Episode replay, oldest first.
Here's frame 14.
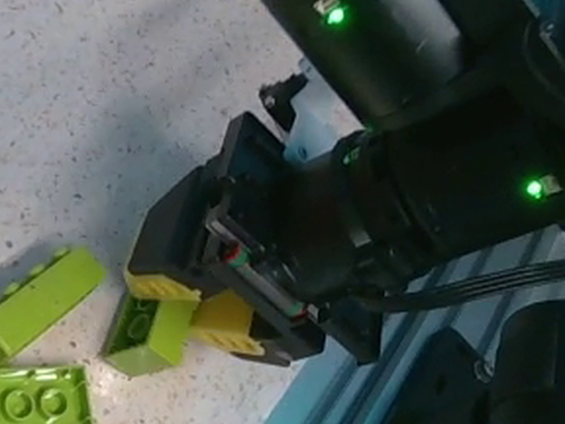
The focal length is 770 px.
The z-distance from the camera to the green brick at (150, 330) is 34 centimeters.
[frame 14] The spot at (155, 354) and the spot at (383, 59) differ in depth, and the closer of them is the spot at (383, 59).
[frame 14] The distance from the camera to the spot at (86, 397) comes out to 33 centimeters.
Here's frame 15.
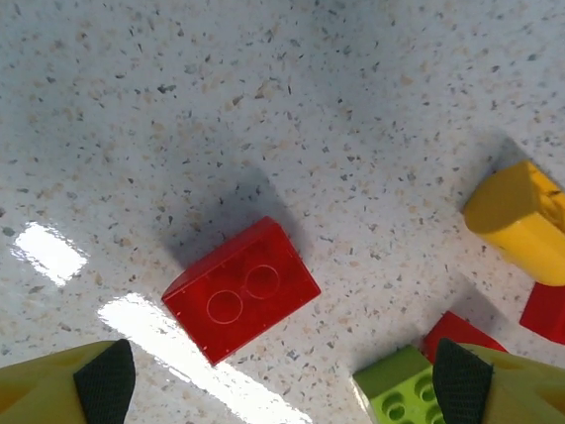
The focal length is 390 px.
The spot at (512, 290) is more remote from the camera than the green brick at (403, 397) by 3 centimeters.
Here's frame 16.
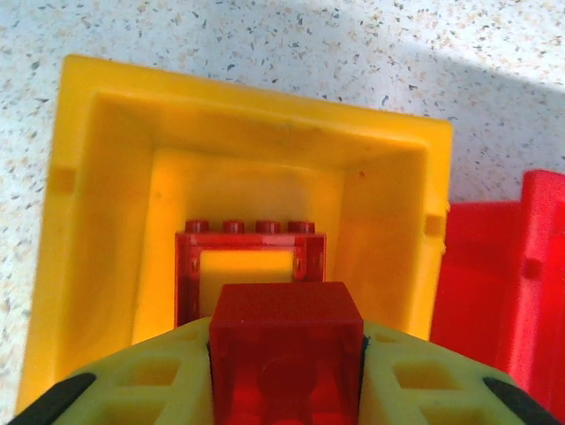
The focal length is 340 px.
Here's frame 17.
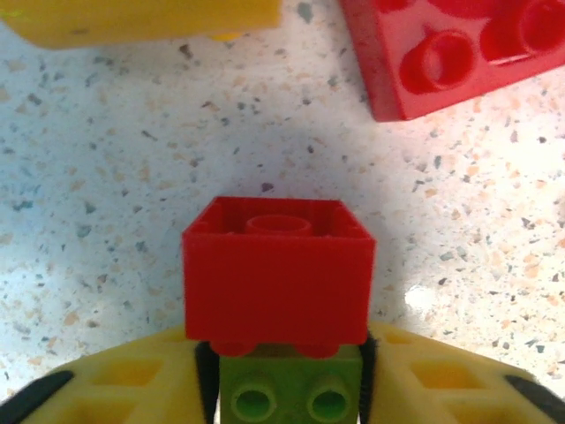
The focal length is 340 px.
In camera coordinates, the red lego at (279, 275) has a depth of 6 centimeters.
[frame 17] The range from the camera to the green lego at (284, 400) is 7 centimeters.
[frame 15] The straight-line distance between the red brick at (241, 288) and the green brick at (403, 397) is 9 centimeters.
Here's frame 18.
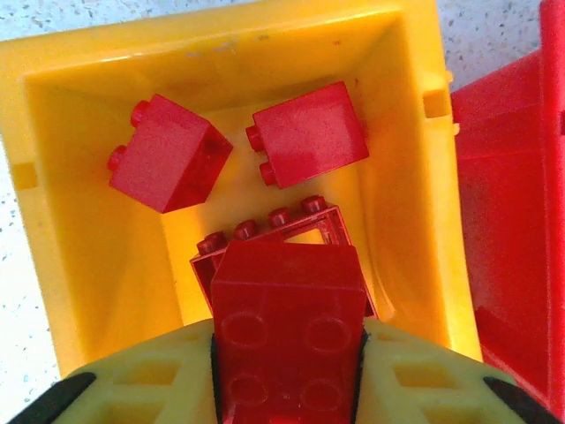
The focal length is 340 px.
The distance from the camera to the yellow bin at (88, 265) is 10 centimeters.
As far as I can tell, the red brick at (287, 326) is 7 centimeters from the camera.
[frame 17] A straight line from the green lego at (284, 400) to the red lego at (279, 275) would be 3 centimeters long.
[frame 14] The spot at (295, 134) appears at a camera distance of 34 centimeters.
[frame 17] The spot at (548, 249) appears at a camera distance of 9 centimeters.
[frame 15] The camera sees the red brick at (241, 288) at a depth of 14 centimeters.
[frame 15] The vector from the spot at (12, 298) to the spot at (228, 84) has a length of 11 centimeters.
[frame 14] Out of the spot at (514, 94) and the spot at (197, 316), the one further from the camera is the spot at (197, 316).
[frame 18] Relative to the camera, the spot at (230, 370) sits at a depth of 7 centimeters.
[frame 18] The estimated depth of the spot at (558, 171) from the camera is 10 centimeters.
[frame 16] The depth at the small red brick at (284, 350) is 7 centimeters.
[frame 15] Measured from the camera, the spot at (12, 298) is 14 centimeters away.
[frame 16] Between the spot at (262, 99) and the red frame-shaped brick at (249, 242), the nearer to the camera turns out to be the spot at (262, 99).
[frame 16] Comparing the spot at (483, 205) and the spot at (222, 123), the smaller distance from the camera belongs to the spot at (222, 123).
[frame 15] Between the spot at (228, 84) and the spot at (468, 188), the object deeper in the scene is the spot at (468, 188).
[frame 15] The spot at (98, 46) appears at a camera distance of 13 centimeters.
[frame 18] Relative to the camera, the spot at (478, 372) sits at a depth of 6 centimeters.
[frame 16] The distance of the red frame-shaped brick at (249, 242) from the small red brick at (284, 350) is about 8 centimeters.
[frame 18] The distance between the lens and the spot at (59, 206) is 9 centimeters.
